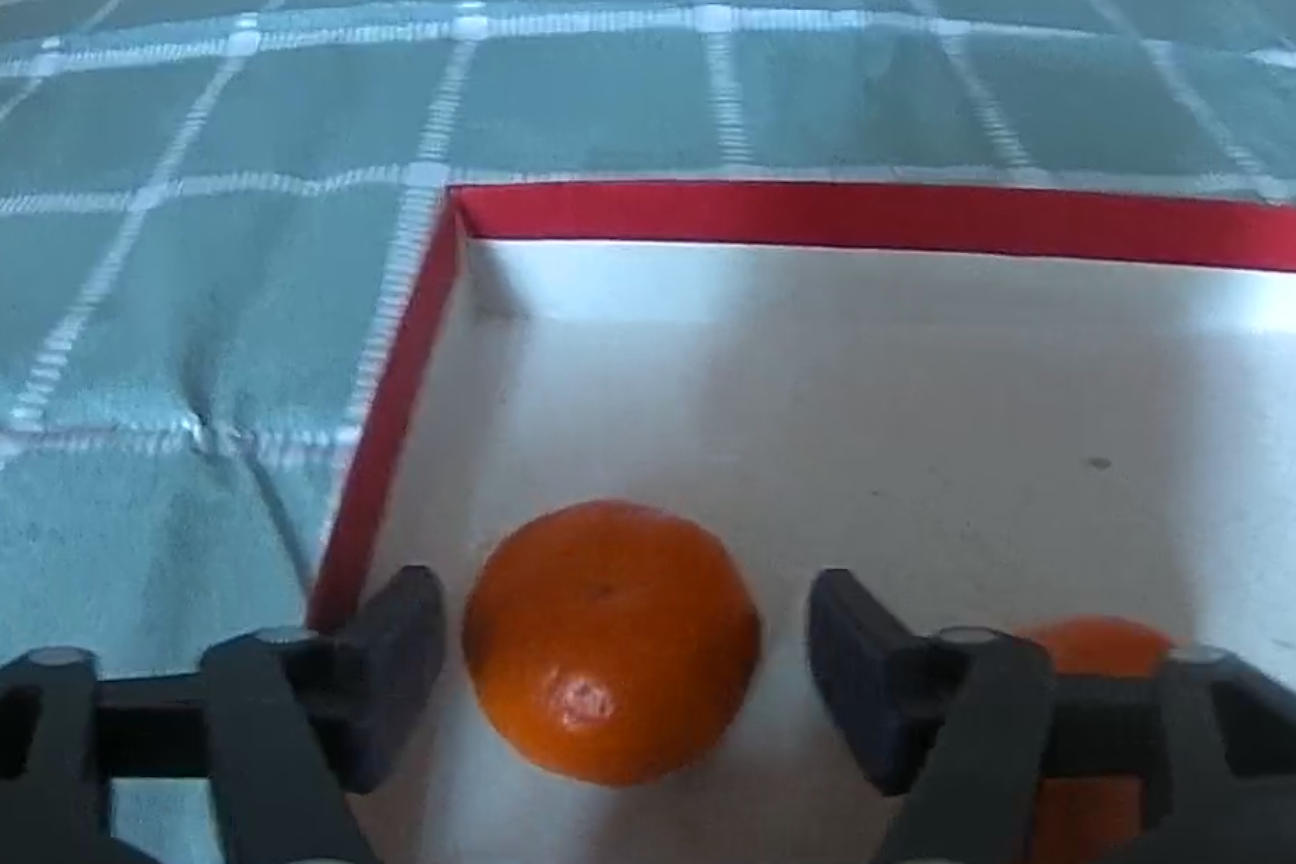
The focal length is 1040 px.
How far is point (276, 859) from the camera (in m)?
0.06
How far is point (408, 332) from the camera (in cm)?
19.7
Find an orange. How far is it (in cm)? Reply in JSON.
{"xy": [613, 642], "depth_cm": 12.9}
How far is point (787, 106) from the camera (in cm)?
33.3
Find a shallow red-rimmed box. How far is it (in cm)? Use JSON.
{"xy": [961, 216], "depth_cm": 22.9}
